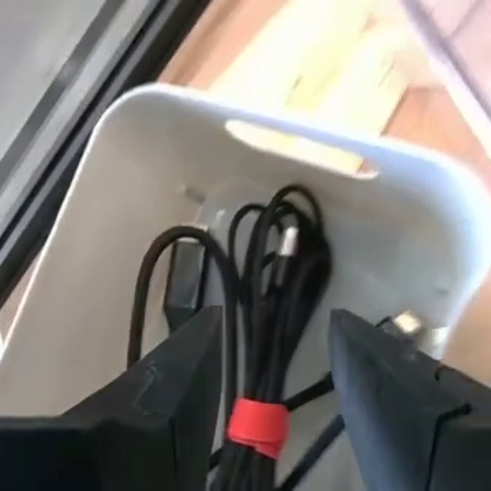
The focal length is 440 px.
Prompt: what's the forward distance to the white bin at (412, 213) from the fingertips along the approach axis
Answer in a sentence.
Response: For the fingertips to be even with the white bin, the arm must advance 69 mm.

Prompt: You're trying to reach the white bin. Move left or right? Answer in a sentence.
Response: Compared with the jaws, the white bin is off to the right.

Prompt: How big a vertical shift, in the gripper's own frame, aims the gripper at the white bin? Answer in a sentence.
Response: To line the gripper up with the white bin in its own frame, it must move 10 mm up.

